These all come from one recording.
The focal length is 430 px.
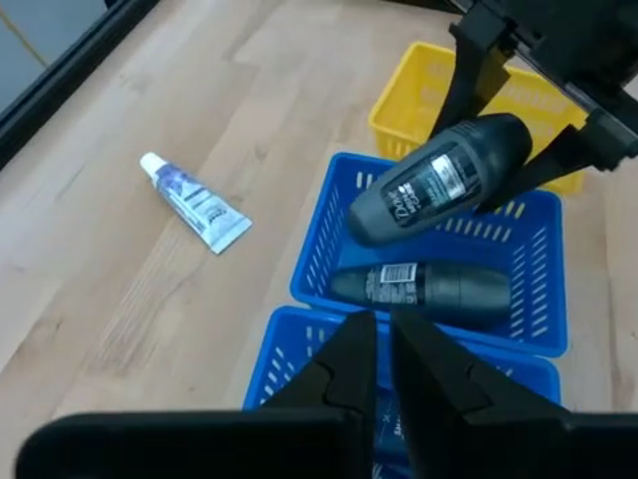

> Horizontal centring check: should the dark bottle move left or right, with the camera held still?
left
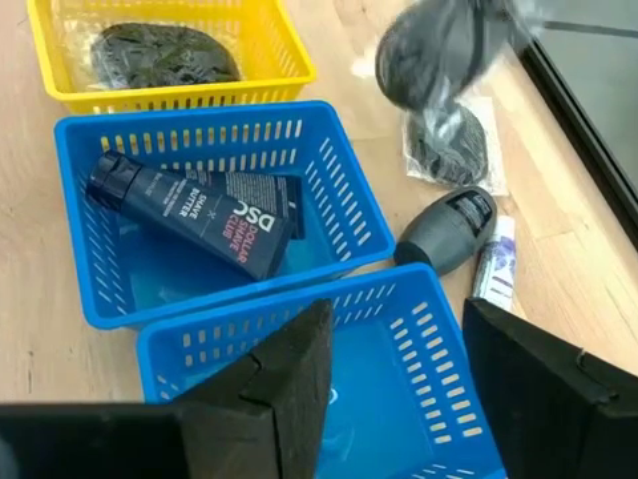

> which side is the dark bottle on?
left
